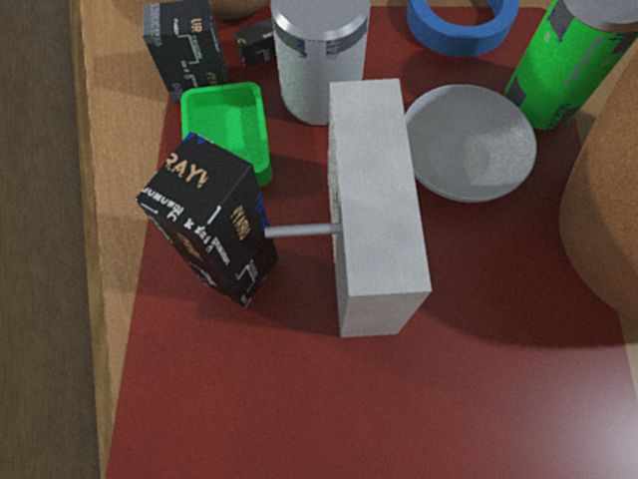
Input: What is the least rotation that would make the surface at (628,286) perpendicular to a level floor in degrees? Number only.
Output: 12
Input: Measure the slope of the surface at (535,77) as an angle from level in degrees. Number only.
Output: 90
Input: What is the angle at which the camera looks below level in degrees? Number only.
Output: 68
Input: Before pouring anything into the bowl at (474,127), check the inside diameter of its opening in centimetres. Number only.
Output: 11.1
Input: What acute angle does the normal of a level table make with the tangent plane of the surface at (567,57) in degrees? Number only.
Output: 0
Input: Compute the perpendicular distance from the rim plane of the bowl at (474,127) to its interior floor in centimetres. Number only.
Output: 2.7
